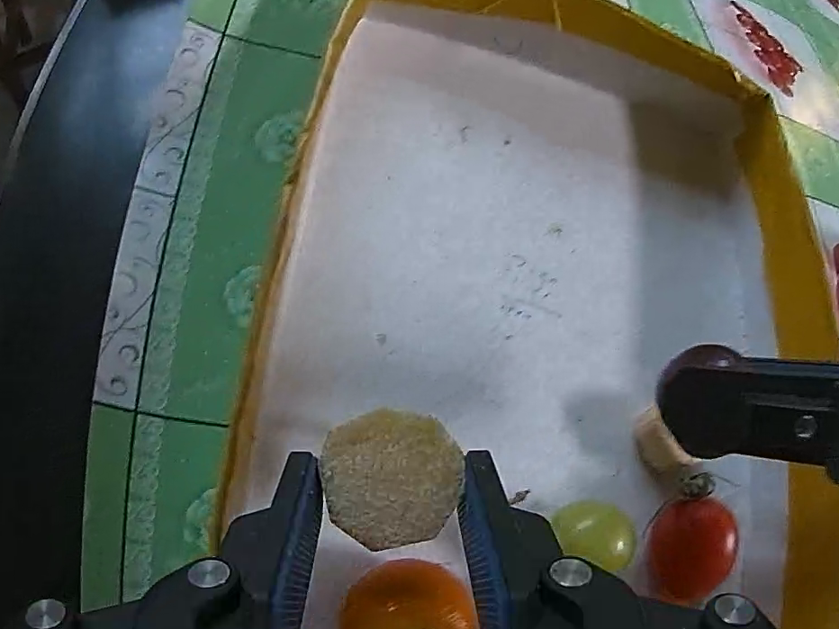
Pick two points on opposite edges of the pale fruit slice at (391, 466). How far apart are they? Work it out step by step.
True size ≈ 3.0 cm
Opposite edges: (381, 408), (406, 545)
Size in pixels = √((406 − 381)² + (545 − 408)²) = 139 px
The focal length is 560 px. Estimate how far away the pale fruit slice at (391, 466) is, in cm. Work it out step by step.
Distance from the camera = focal length × true size / size in pixels = 560 × 3.0 / 139 = 12.1 cm
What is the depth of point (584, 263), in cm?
18.9
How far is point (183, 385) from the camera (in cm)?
15.0
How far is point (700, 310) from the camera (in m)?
0.20
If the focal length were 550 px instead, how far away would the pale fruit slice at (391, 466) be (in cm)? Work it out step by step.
Distance from the camera = focal length × true size / size in pixels = 550 × 3.0 / 139 = 11.9 cm
